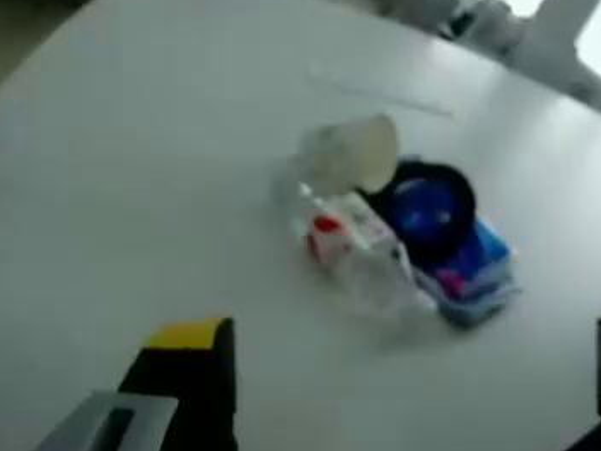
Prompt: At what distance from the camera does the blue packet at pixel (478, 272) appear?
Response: roughly 292 mm

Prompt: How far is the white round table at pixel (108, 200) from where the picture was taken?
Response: roughly 280 mm

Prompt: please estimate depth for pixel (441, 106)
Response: roughly 627 mm

